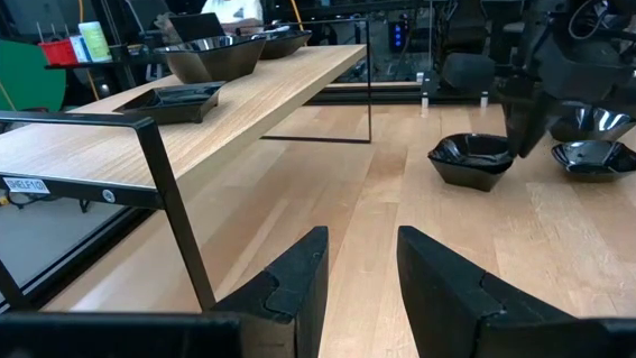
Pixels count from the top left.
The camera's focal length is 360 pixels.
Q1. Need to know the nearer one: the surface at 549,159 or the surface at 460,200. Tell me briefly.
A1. the surface at 460,200

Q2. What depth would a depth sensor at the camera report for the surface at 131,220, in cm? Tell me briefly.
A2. Somewhere near 43.3 cm.

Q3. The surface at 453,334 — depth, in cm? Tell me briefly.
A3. 6.9 cm from the camera.

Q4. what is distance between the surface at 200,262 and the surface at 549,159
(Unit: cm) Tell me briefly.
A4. Best guess: 44.4 cm.

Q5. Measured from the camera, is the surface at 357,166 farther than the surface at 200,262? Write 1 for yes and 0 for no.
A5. 1

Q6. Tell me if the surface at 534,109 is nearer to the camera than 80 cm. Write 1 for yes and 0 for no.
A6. 1

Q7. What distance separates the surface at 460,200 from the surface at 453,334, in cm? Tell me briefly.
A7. Approximately 34.9 cm.

